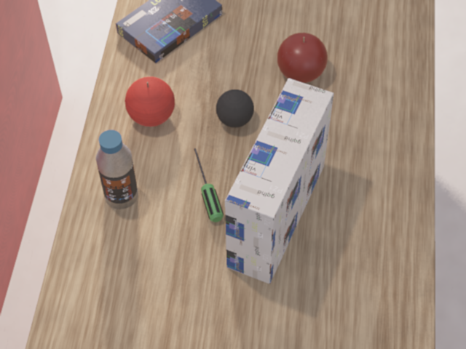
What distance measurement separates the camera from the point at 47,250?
2216 millimetres

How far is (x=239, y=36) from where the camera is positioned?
147.2cm

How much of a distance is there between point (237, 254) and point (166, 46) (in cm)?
40.2

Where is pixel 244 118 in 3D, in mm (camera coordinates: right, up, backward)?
(16, 82, -1335)

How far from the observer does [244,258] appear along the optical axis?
1.196 metres

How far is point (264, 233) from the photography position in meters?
1.122

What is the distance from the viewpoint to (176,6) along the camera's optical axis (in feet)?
4.845

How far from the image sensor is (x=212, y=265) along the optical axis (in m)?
1.241

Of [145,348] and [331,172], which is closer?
[145,348]

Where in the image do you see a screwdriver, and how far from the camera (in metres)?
[210, 198], 1.277 metres

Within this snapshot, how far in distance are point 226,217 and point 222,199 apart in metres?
0.173

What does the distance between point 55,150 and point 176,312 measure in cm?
126.2

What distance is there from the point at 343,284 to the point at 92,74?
4.808 ft

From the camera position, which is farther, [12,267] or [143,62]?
[12,267]

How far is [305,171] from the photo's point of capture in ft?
3.896

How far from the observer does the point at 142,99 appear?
51.99 inches

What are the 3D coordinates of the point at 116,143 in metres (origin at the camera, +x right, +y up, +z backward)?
(-0.150, 0.040, -1.189)

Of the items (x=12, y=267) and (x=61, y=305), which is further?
(x=12, y=267)
